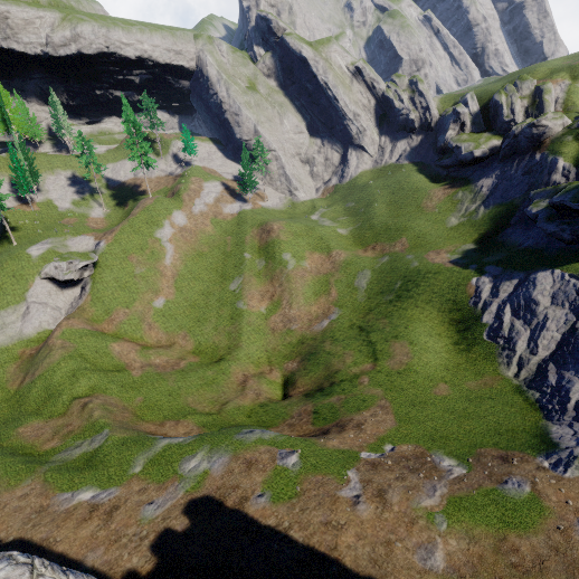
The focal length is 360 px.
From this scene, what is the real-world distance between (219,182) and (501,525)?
67.8 meters

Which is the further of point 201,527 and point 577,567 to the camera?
point 201,527

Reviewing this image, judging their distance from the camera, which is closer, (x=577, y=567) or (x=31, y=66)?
(x=577, y=567)

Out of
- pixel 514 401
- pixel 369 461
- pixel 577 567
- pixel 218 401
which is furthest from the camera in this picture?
pixel 218 401

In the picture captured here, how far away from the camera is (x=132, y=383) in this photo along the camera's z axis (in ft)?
124

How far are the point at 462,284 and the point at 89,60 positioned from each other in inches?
3042

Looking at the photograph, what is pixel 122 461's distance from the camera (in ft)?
84.0

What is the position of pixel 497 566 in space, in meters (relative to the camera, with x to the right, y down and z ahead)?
(9.65, 12.87, 16.60)

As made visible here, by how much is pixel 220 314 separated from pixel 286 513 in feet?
109

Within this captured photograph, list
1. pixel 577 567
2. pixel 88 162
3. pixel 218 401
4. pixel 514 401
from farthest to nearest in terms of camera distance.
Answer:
pixel 88 162 > pixel 218 401 > pixel 514 401 > pixel 577 567

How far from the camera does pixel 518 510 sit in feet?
62.1

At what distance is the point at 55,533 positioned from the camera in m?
20.6

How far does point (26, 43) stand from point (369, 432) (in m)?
84.9

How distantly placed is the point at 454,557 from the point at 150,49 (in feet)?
297

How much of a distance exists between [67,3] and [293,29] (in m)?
47.0

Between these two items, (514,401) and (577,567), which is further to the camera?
(514,401)

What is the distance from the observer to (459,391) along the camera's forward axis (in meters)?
32.8

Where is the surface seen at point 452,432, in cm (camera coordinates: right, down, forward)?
(1249, 1105, 2777)

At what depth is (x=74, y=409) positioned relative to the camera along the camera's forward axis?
32.7 meters

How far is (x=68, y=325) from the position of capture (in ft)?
141

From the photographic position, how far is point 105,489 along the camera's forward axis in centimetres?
2333

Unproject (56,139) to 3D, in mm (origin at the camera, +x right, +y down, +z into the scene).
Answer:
(-48191, -30893, 72993)

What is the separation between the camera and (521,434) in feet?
86.2
